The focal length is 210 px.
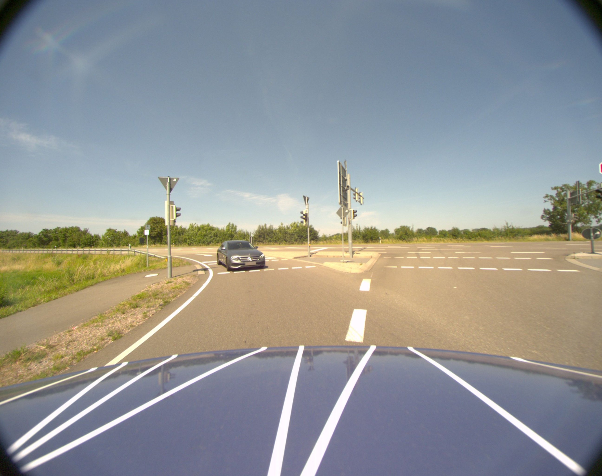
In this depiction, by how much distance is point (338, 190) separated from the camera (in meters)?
14.4

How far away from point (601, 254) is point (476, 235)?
20754 millimetres

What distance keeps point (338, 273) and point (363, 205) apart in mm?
14518

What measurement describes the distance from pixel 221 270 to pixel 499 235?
38129mm

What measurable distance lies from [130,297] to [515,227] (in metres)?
42.7

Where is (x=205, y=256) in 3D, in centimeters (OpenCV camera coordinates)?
(-938, 151, 2042)

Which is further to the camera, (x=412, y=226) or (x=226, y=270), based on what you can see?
(x=412, y=226)

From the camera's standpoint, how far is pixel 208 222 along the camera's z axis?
5522 cm

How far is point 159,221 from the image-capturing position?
206ft

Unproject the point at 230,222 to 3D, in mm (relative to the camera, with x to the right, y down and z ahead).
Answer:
(-18541, -4647, 54383)

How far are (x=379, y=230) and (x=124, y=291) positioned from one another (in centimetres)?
3549

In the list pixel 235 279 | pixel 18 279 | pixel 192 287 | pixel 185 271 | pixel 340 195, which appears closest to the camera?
pixel 192 287

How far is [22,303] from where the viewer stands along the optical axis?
269 inches

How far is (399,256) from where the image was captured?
1444 cm

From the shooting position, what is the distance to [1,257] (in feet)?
110

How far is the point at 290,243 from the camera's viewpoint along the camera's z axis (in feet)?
144

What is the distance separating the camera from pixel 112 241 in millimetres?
72224

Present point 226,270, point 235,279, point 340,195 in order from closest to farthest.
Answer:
point 235,279 → point 226,270 → point 340,195

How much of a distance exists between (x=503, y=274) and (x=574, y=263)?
492 cm

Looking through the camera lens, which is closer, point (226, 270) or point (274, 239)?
point (226, 270)

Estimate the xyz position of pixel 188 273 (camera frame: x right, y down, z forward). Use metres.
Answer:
(-5.85, 1.69, 10.86)

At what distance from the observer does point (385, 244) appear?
95.8ft

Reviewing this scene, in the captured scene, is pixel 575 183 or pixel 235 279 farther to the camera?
pixel 575 183
